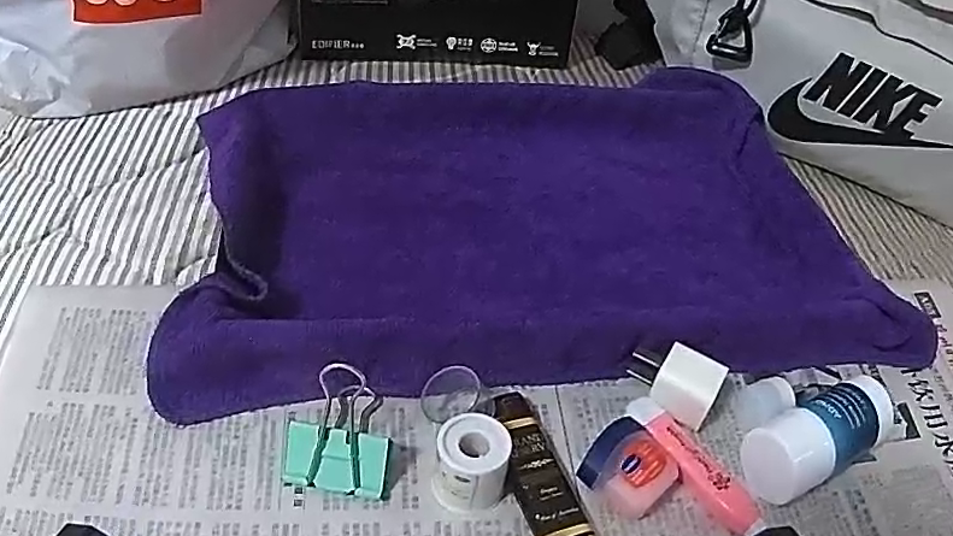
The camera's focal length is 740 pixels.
Before I do anything, I need to know how wide the white tape roll at (471, 449) is.
Answer:
2.7 centimetres.
If you measured the white tape roll at (471, 449) with a tape, what would you get along its longest side?
Answer:
3.9 centimetres.
How distant is the white tape roll at (471, 449) from the purple towel at (517, 231)?
Answer:
15.6 centimetres.
Give me the depth of the white tape roll at (471, 449).
Answer:
28.8 centimetres.
Compute the depth of the purple towel at (517, 231) in camera coordinates.
Answer:
40.3 centimetres.
